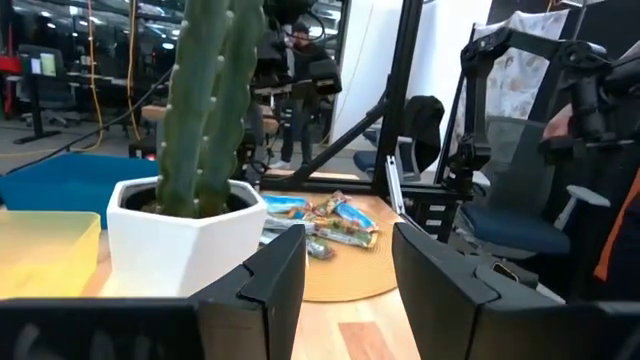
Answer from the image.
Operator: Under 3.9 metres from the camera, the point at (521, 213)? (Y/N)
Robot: Y
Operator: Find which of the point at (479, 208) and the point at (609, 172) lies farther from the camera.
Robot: the point at (479, 208)
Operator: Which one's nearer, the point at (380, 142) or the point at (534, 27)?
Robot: the point at (380, 142)
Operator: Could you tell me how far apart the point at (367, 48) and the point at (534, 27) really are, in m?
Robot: 2.58 metres
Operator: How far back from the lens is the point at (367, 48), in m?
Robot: 4.60 metres
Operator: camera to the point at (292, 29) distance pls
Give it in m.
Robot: 0.44 metres
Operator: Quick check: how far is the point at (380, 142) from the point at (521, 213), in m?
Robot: 1.80 metres
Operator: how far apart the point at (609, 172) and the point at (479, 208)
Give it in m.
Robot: 0.69 metres
